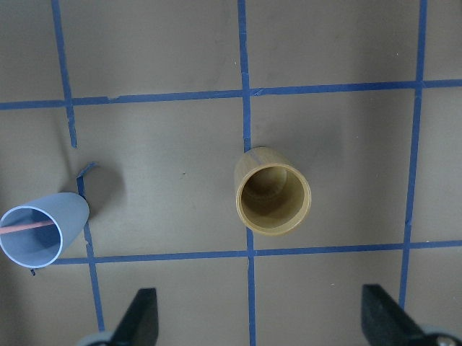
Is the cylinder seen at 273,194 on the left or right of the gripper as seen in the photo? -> Right
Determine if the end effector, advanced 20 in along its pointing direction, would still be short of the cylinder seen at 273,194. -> No
